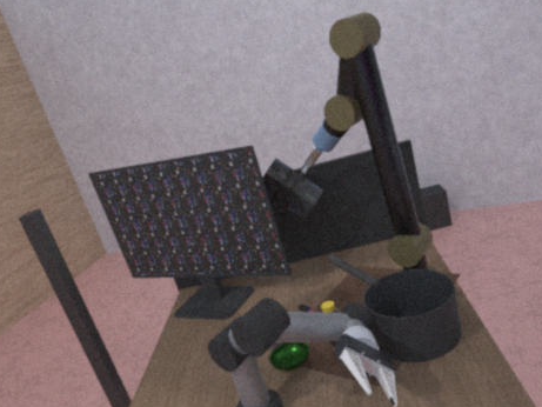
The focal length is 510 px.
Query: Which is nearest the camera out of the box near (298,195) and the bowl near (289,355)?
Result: bowl
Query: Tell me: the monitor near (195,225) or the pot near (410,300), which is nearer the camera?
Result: pot
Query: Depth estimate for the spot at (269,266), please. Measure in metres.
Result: 1.40
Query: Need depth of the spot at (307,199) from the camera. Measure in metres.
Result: 1.41
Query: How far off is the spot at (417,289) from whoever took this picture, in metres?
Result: 1.20
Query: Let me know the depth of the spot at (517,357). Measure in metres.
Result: 2.19
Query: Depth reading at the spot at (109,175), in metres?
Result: 1.54
